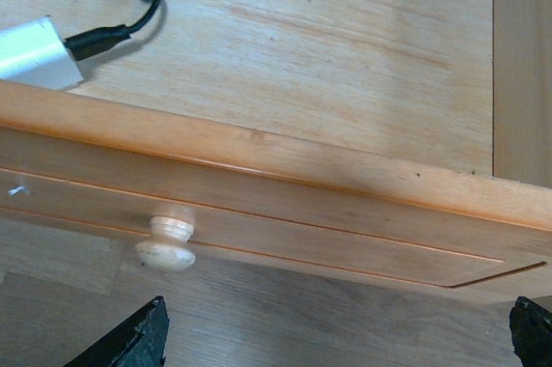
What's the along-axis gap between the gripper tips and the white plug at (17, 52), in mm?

Approximately 132 millimeters.

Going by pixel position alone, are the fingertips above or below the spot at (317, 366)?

In the 2D image, the fingertips are above the spot at (317, 366).

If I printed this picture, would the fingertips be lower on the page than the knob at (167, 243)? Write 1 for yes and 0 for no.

1.

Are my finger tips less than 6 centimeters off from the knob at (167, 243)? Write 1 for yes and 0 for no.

0

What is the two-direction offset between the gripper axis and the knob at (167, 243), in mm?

Shift 61 millimeters to the left and 24 millimeters down.

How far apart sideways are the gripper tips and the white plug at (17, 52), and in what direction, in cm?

Should be 14.3 centimeters to the left.

